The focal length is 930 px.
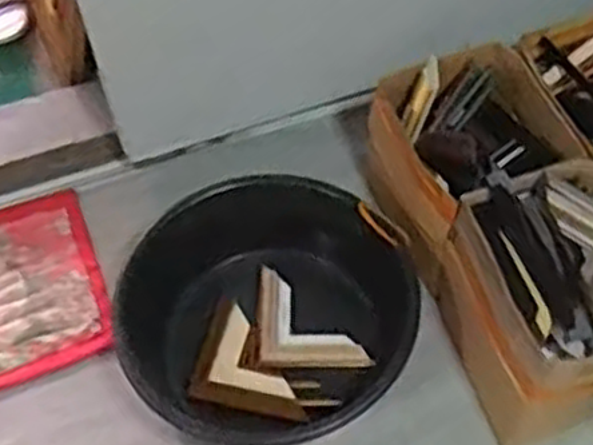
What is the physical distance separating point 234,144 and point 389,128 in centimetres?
32.4

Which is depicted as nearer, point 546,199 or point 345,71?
point 546,199

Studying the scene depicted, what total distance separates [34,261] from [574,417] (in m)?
0.961

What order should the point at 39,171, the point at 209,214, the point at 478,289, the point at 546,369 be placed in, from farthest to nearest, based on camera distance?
the point at 39,171 > the point at 209,214 > the point at 478,289 > the point at 546,369

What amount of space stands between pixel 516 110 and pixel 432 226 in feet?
0.899

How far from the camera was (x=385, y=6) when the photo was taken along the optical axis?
1.709 meters

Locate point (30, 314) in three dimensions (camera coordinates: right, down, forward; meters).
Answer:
(-0.448, 0.156, 1.630)

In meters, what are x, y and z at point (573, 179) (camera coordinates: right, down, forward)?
(0.425, -0.066, 1.397)

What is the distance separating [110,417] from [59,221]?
40.4 centimetres

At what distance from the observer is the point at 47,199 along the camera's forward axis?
175.7cm

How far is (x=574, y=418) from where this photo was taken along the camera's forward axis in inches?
56.33

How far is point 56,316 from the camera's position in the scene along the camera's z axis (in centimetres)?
162.3

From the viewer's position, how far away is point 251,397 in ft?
4.938

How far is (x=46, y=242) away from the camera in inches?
67.29

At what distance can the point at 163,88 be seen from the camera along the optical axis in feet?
5.547

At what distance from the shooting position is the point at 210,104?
5.712ft

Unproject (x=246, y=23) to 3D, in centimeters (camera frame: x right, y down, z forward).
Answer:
(-8.6, -34.7, 164.0)

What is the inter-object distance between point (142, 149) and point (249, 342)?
45.0 cm

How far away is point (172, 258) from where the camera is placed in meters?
1.604

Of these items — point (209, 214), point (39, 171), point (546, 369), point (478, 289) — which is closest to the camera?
point (546, 369)

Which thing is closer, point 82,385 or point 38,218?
point 82,385

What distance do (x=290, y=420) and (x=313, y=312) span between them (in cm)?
19.4

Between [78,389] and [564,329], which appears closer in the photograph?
[564,329]
